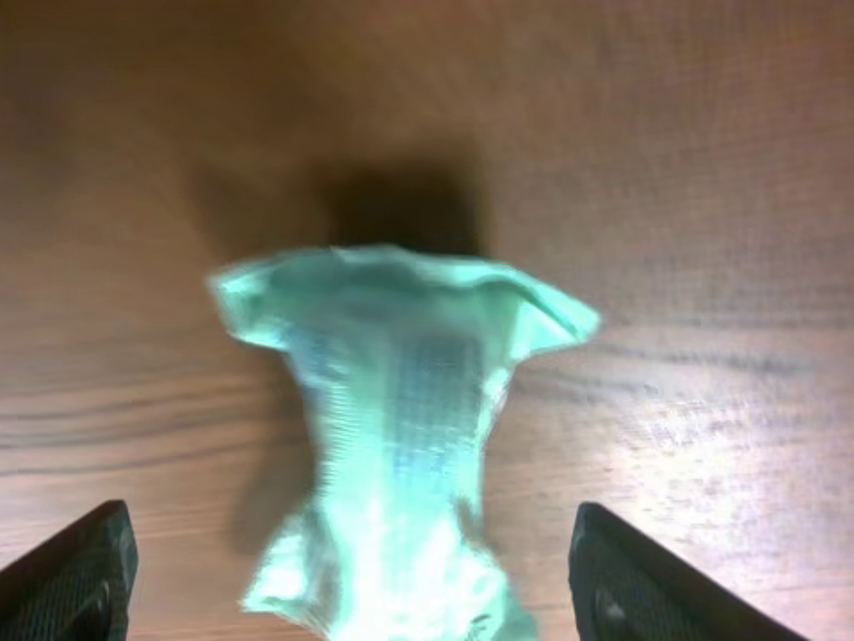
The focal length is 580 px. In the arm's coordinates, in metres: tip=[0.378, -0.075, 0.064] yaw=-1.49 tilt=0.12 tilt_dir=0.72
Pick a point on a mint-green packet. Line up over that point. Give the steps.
Mint-green packet: at (404, 328)
Where the gripper would land: (364, 437)
Offset right in the picture ≈ 0.008 m
Offset up in the picture ≈ 0.022 m
Picture right, in the arm's axes = (cos(yaw), sin(yaw)) = (cos(-1.49), sin(-1.49)) = (0.081, -0.997)
Picture up, in the arm's axes = (-sin(yaw), cos(yaw)) = (0.997, 0.081)
Move = offset right × picture right + offset up × picture up = 0.008 × (0.081, -0.997) + 0.022 × (0.997, 0.081) = (0.023, -0.006) m
New position = tip + move = (0.378, -0.075) + (0.023, -0.006) = (0.401, -0.081) m
Distance to move = √(0.023² + (-0.006)²) = 0.024 m
Already lined up (within 0.02 m)? 0.024 ≥ 0.02, so no
